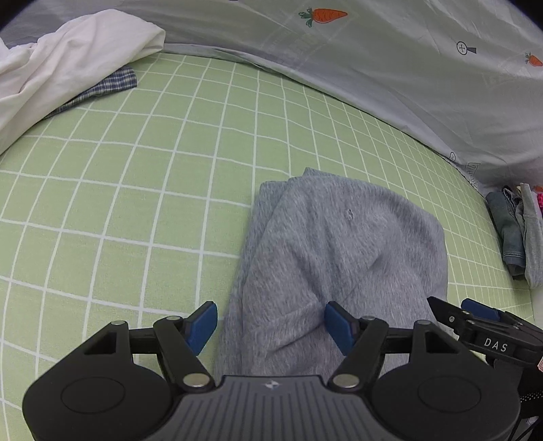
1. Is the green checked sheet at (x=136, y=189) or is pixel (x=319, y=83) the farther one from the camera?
Pixel (x=319, y=83).
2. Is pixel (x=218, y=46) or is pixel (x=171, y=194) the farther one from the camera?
Pixel (x=218, y=46).
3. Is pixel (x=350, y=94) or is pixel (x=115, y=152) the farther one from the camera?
Pixel (x=350, y=94).
